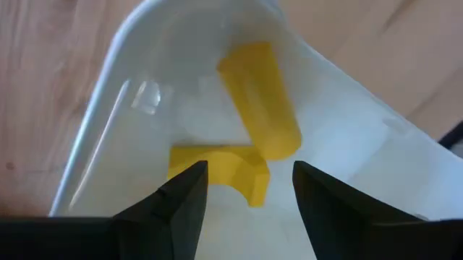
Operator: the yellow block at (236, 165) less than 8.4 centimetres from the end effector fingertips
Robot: Yes
